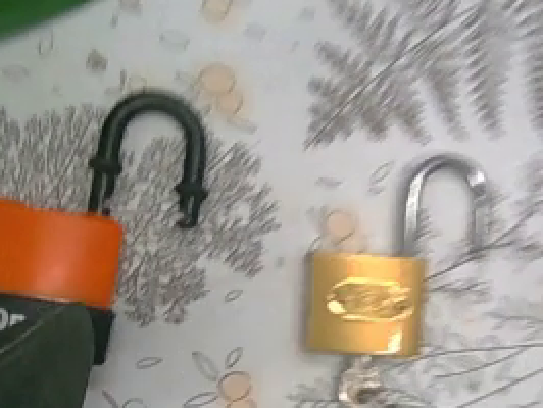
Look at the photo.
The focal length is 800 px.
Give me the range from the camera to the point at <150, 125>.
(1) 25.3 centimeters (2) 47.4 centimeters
(1)
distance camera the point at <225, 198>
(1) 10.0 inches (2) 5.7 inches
(1)
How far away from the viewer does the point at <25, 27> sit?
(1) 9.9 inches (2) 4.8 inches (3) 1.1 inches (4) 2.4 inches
(1)
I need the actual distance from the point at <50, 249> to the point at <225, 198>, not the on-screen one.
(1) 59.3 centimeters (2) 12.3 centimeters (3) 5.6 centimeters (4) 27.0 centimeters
(3)
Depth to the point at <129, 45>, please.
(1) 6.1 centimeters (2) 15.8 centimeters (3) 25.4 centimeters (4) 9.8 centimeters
(3)
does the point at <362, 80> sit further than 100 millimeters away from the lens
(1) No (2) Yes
(2)
